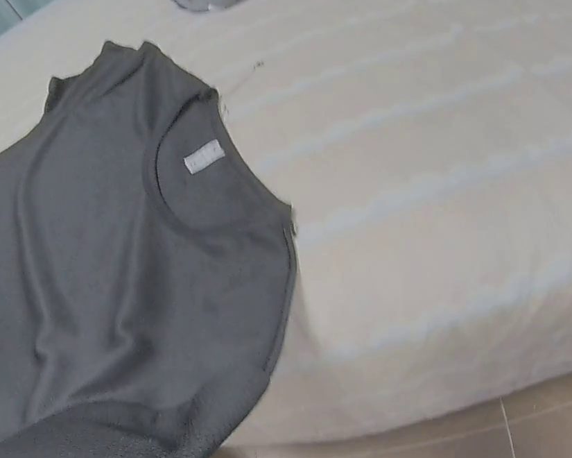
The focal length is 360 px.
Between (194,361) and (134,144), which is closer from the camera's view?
(194,361)

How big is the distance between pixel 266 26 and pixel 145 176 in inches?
10.00

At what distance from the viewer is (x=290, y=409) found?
0.837 feet

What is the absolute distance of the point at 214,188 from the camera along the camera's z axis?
27.0 centimetres

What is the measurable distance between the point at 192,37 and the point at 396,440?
64.2 cm

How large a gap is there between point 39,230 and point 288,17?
370mm

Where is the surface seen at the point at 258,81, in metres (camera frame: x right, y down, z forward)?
(-0.020, -0.142, 0.348)

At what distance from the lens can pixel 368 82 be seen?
315 millimetres

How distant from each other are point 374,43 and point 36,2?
65.82 inches

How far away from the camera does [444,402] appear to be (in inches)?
12.44

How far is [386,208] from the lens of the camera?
0.23 meters

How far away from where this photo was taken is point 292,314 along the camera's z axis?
0.696 feet

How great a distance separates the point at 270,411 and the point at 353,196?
0.536 ft

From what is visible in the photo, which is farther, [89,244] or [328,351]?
[89,244]

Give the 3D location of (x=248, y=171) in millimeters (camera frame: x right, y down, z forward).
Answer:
(-27, -43, 274)

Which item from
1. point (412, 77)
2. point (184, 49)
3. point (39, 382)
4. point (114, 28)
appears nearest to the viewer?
point (39, 382)

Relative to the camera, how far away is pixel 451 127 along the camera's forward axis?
26.8cm

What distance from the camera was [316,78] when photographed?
1.092ft

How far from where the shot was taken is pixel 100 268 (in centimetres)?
24.1

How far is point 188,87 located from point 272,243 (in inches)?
8.61

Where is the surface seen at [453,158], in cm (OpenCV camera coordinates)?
(11.4, -4.8, 25.1)

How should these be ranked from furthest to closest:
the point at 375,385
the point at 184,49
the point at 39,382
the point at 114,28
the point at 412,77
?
the point at 114,28 > the point at 184,49 > the point at 412,77 > the point at 375,385 > the point at 39,382

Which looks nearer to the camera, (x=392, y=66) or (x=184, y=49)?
(x=392, y=66)
